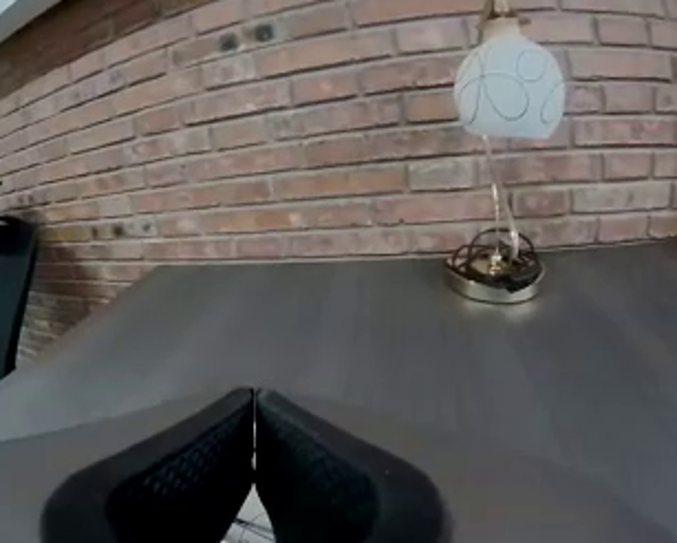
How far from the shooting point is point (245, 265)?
67.7 centimetres

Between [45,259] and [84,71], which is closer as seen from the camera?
[84,71]

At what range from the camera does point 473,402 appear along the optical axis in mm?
315

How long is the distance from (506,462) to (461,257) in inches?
13.19

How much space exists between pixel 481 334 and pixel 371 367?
0.484ft

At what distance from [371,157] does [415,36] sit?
0.222 metres

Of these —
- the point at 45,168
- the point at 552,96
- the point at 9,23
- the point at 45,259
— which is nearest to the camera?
the point at 552,96

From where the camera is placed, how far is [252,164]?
1.987 feet

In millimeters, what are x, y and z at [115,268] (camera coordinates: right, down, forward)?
(-585, 1, 755)

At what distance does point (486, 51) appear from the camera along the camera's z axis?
1.068 ft

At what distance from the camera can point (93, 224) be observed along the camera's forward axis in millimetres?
709

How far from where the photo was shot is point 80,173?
0.654 meters

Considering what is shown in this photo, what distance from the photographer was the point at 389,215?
0.621m

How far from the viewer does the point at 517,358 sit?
0.365m

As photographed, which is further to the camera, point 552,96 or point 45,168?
point 45,168

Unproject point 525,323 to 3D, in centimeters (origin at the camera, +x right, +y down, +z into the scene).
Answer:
(24.2, 6.8, 42.2)

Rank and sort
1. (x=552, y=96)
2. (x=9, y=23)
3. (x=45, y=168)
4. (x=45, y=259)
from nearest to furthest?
(x=552, y=96), (x=9, y=23), (x=45, y=168), (x=45, y=259)

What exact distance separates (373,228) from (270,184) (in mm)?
216

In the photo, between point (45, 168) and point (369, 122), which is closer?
point (369, 122)

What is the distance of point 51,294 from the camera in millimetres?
847

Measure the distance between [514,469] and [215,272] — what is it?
0.588 metres

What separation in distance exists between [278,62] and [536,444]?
63.8cm

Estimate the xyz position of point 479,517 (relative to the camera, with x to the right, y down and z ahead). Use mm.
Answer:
(107, 173, 213)
